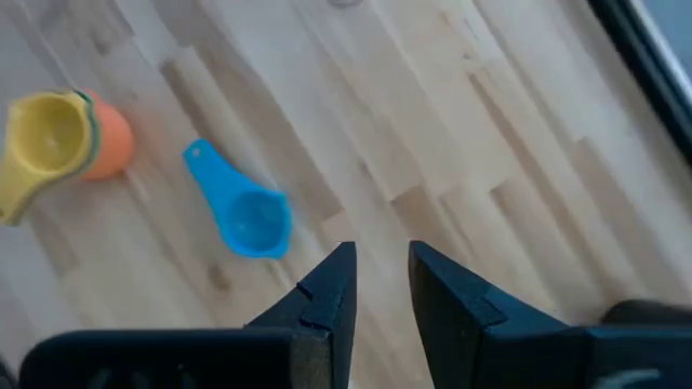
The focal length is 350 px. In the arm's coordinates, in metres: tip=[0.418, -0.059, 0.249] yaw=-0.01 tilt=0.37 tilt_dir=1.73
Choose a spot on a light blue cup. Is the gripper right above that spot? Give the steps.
Light blue cup: pixel (251, 210)
Where the gripper would land: (380, 214)
Error right in the image ≈ -0.127 m
Error up in the image ≈ 0.005 m
Image right, in the arm's axes = (cos(yaw), sin(yaw)) = (cos(-0.01), sin(-0.01)) = (1.000, -0.010)
Image up, in the arm's axes = (-sin(yaw), cos(yaw)) = (0.010, 1.000)
Move = error right * image right + error up * image up = -0.127 * (1.000, -0.010) + 0.005 * (0.010, 1.000) = (-0.127, 0.006) m
Goal = tip + move = (0.418, -0.059) + (-0.127, 0.006) = (0.291, -0.053) m
Distance to move = sqrt((-0.127)^2 + 0.006^2) = 0.127 m
Lined up (within 0.02 m)? 0.127 >= 0.02, so no
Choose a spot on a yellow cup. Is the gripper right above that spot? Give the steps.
Yellow cup: pixel (49, 136)
Where the gripper would land: (380, 214)
Error right in the image ≈ -0.311 m
Error up in the image ≈ 0.075 m
Image right, in the arm's axes = (cos(yaw), sin(yaw)) = (cos(-0.01), sin(-0.01)) = (1.000, -0.010)
Image up, in the arm's axes = (-sin(yaw), cos(yaw)) = (0.010, 1.000)
Move = error right * image right + error up * image up = -0.311 * (1.000, -0.010) + 0.075 * (0.010, 1.000) = (-0.310, 0.078) m
Goal = tip + move = (0.418, -0.059) + (-0.310, 0.078) = (0.108, 0.019) m
Distance to move = sqrt((-0.310)^2 + 0.078^2) = 0.320 m
Lined up (within 0.02 m)? 0.320 >= 0.02, so no
